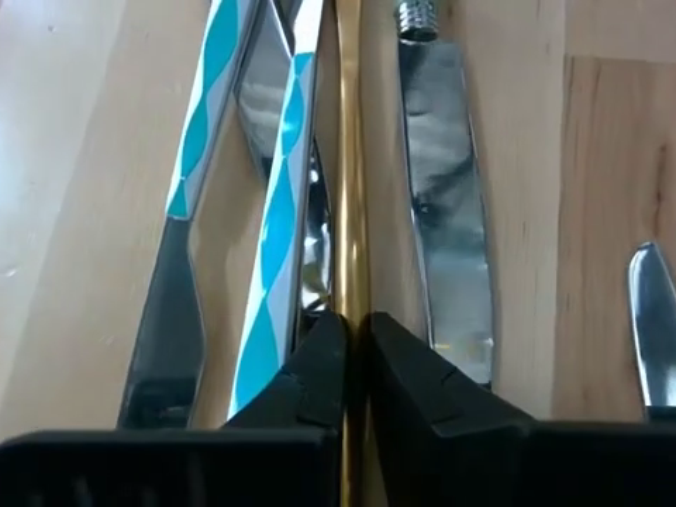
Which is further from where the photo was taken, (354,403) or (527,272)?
(527,272)

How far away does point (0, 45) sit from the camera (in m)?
0.138

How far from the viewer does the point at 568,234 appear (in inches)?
4.62

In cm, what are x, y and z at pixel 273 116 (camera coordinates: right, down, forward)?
(-1.7, -3.6, 12.0)

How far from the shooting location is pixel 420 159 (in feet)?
0.392

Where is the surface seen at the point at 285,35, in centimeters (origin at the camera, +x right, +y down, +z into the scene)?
(-1.5, -6.0, 12.5)

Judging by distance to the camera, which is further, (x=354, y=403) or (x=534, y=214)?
(x=534, y=214)

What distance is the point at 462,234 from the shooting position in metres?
0.114

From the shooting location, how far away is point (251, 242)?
0.385 feet

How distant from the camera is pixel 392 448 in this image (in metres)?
0.076

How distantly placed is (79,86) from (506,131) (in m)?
0.125

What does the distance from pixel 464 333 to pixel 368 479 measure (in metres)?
0.039

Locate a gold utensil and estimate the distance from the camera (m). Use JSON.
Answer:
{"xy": [349, 169], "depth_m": 0.116}

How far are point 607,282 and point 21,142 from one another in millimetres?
164

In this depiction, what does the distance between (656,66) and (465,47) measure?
5.1cm

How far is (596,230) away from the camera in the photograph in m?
0.117

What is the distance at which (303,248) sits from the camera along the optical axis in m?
0.110
